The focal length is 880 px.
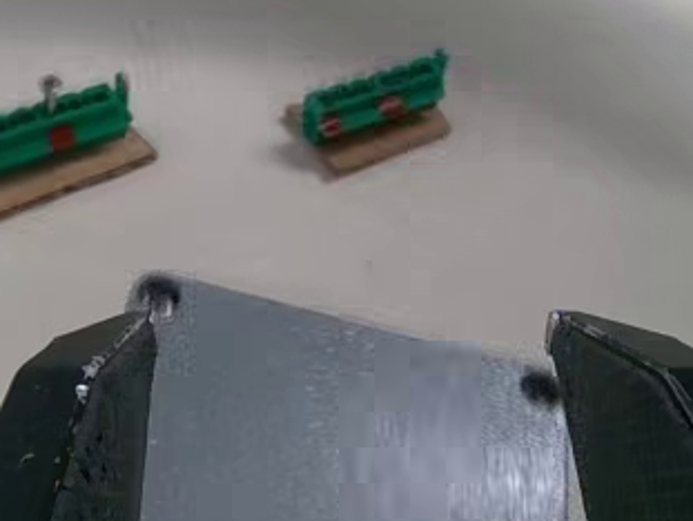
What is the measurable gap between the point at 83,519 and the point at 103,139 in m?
0.178

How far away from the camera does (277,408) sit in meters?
0.138

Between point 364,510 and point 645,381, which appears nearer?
point 645,381

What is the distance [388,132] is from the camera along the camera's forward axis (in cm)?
25.8

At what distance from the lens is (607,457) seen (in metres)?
0.087

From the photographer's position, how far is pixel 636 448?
0.080 meters

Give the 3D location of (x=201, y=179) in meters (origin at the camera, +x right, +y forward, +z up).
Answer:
(-0.040, 0.238, 0.022)

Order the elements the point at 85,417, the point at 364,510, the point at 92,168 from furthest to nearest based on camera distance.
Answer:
the point at 92,168, the point at 364,510, the point at 85,417

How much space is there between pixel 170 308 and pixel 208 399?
0.060 feet

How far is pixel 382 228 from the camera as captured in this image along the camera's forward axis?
24.1 cm

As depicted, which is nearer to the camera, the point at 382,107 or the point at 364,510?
the point at 364,510

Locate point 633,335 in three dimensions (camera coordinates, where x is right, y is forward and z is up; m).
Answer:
(0.028, 0.090, -0.007)

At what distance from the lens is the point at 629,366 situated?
82mm

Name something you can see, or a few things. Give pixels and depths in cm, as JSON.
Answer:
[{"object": "lid", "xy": [337, 495], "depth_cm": 13.2}]

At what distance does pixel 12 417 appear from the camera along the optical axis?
6.8 cm

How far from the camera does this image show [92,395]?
0.071m
